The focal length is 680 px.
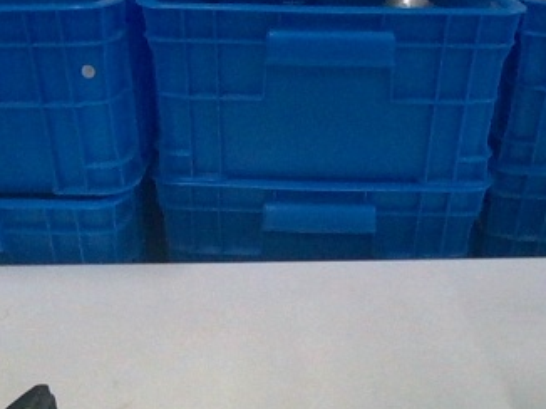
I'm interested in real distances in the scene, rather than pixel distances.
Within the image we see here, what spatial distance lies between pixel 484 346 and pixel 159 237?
1.118 feet

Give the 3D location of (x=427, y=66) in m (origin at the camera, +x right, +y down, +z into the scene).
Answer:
(0.129, -0.115, 0.570)

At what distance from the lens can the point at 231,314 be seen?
529mm

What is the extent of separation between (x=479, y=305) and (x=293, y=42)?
10.14 inches

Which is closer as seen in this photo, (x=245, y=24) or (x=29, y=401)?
(x=29, y=401)

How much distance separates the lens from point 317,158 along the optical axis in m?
0.61

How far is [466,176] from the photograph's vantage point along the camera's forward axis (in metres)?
0.62

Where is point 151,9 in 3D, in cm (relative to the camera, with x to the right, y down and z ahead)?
(-9.7, -15.5, 55.0)

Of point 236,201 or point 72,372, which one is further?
point 236,201

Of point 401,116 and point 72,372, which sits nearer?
point 72,372

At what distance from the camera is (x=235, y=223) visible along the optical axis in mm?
640

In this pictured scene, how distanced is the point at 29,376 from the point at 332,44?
0.34 metres

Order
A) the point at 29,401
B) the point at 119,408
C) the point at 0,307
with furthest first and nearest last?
1. the point at 0,307
2. the point at 119,408
3. the point at 29,401

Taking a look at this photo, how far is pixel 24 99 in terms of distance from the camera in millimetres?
542

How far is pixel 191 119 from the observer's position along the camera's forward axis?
59.6cm

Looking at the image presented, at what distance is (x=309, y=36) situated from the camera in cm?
54.4

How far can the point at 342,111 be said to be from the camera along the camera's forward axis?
0.59 metres

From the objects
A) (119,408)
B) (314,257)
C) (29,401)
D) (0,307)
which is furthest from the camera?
(314,257)

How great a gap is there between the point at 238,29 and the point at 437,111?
0.18m

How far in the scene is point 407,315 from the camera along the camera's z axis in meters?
0.53

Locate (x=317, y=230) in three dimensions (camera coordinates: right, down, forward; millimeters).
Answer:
(41, 25, 625)

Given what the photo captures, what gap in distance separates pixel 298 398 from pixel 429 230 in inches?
10.11

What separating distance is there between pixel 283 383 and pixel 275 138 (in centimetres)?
23.0
